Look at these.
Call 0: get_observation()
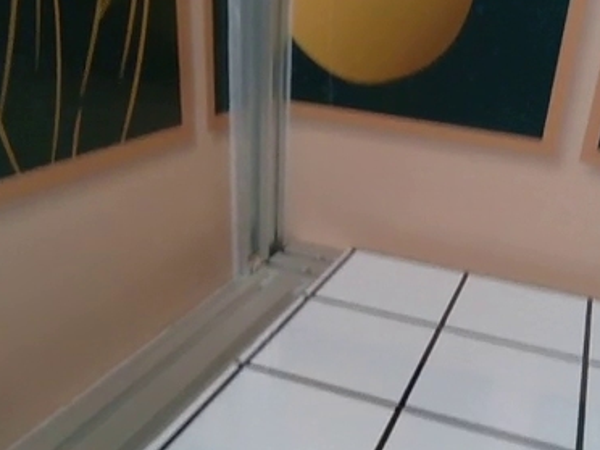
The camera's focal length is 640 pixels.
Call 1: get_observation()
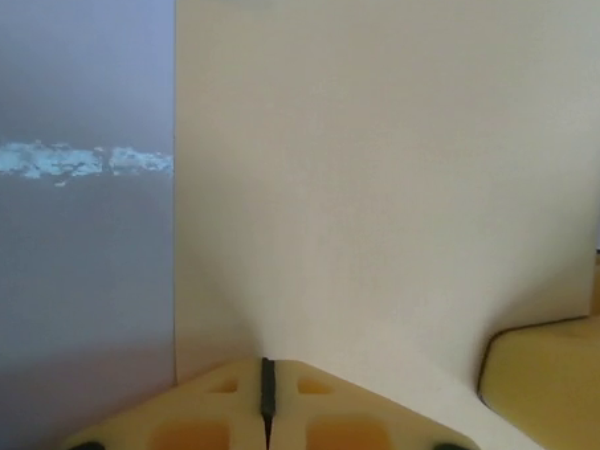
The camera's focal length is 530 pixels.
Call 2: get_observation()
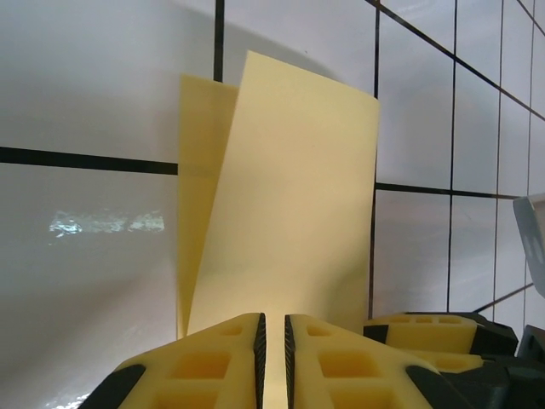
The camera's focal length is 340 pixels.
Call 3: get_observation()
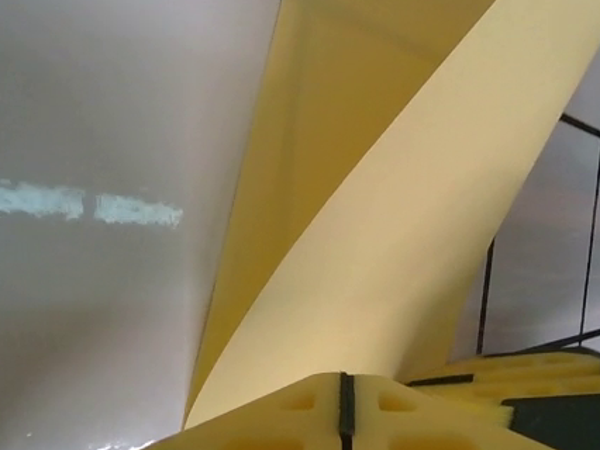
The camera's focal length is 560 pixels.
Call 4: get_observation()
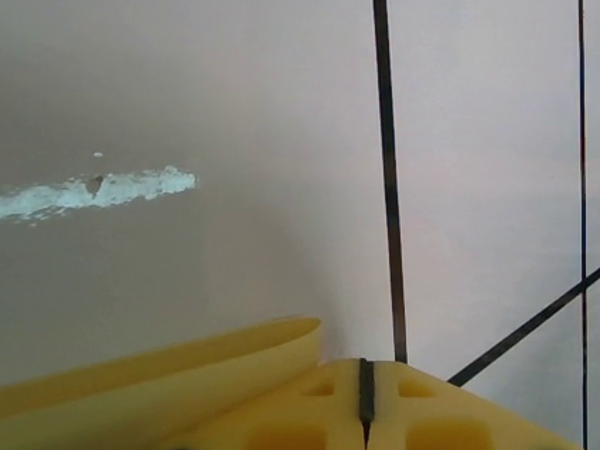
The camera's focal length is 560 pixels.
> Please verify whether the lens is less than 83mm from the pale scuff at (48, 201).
Yes
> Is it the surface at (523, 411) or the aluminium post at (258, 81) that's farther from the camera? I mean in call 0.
The aluminium post at (258, 81)
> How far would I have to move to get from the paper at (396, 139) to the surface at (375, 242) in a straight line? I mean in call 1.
21mm
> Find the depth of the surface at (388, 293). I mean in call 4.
109mm
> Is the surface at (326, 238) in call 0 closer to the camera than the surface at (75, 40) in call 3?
No
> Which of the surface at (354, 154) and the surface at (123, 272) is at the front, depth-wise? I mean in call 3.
The surface at (123, 272)
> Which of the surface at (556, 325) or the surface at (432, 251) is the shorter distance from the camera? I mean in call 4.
The surface at (432, 251)
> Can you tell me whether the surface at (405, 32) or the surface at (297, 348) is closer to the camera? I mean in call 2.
The surface at (297, 348)
